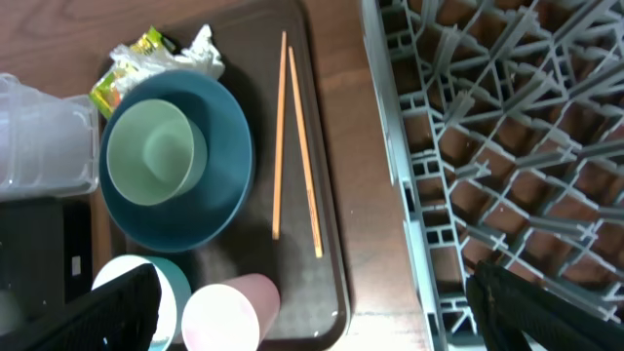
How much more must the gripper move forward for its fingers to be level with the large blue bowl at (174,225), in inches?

Approx. 9.7 in.

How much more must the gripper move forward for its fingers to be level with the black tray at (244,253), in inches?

Approx. 8.8 in.

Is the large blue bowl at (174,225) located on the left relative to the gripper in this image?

yes

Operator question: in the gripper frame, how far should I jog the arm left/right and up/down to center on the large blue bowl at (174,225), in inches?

It's 6.5 in to the left and 5.6 in down in the gripper's frame.

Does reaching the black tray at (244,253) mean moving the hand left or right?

The answer is left.

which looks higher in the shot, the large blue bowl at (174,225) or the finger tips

In the shot, the large blue bowl at (174,225) appears higher than the finger tips.

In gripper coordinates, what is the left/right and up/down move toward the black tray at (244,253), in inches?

In the tool frame, pointing the fingers straight at the black tray at (244,253) calls for a shift of 3.0 in to the left and 6.5 in down.

